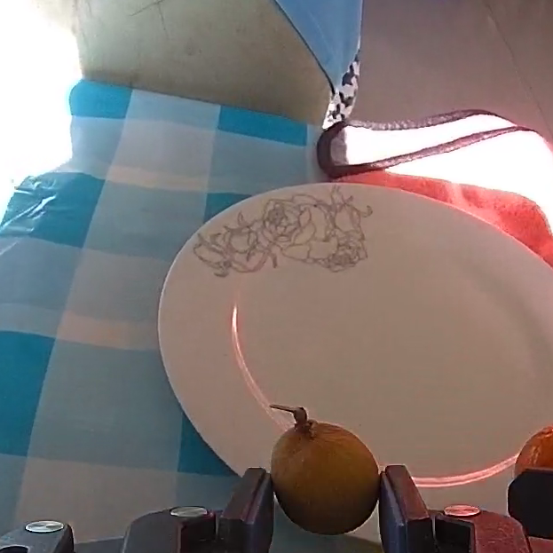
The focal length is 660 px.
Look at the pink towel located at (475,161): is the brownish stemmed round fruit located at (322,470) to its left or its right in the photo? left
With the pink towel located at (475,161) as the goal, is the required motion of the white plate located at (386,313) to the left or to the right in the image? right
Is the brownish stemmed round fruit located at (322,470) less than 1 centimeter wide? No.
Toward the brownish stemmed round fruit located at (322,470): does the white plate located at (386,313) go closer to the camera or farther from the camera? closer
